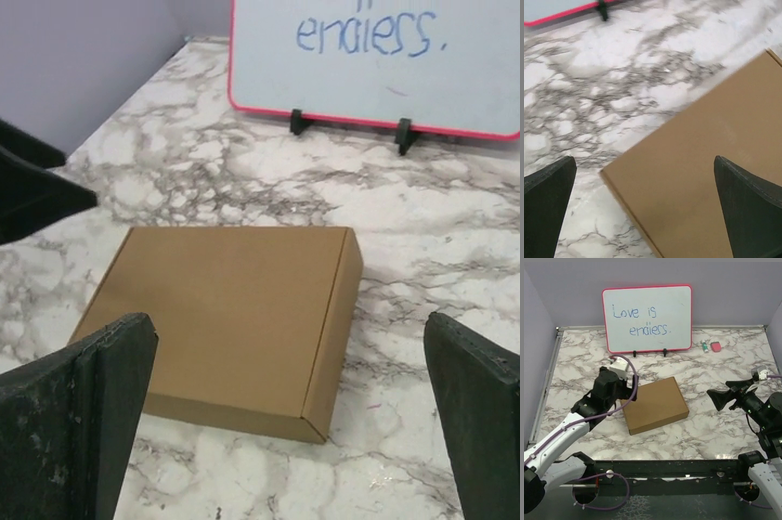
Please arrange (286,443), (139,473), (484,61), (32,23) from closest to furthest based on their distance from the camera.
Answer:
(286,443) < (139,473) < (484,61) < (32,23)

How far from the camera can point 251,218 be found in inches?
22.73

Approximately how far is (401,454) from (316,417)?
0.074 meters

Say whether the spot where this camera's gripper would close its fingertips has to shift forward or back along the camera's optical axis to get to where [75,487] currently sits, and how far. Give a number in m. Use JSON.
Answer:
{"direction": "back", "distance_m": 0.047}

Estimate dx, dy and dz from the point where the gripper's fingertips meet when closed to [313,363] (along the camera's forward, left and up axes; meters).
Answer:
(0.216, -0.034, -0.061)

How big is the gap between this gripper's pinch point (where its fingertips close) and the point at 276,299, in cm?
26.6

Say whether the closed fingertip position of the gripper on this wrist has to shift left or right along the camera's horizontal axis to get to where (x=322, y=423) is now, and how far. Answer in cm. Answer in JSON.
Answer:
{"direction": "right", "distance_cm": 4.1}

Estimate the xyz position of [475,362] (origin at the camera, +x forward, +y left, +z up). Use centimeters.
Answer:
(9.9, -4.7, -2.2)

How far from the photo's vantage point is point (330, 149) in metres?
0.601

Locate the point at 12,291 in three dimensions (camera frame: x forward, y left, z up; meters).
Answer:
(0.658, 0.329, -0.043)

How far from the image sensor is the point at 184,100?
0.801m

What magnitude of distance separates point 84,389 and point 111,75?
0.903 meters

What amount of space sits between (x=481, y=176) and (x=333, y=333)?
25.2cm

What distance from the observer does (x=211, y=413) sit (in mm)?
403

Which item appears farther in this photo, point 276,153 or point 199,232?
point 276,153

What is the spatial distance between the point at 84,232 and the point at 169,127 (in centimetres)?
21.8

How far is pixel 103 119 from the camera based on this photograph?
35.87 inches

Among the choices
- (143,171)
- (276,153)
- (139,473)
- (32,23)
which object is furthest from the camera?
(32,23)

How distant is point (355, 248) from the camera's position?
43.6cm

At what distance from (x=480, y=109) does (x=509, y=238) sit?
14.8cm

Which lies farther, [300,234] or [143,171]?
[143,171]

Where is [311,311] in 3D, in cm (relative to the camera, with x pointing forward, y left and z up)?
(39.4, -4.4, -4.3)

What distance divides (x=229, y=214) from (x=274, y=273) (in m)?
0.184

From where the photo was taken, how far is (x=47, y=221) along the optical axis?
14.85 inches

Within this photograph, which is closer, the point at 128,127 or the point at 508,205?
the point at 508,205

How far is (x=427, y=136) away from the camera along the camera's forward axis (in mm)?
554

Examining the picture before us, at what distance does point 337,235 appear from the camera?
432mm
